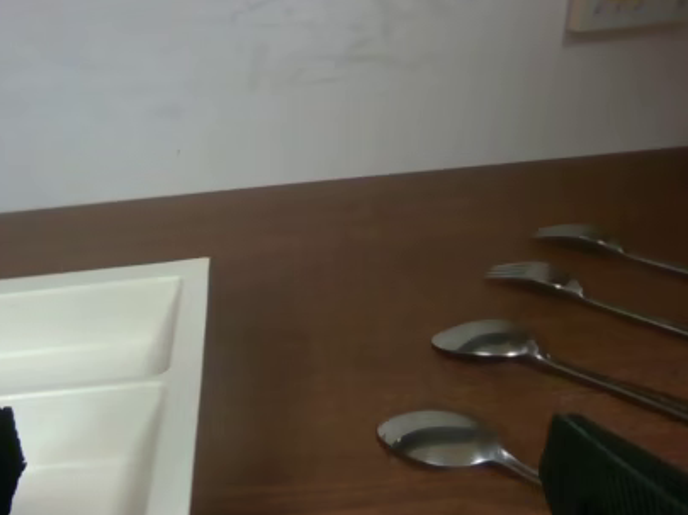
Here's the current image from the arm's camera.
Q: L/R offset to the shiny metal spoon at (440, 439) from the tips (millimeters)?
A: 91 mm to the right
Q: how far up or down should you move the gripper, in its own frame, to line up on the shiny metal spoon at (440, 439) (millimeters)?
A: 159 mm down
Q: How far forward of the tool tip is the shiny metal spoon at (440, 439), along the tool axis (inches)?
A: 6.3 in
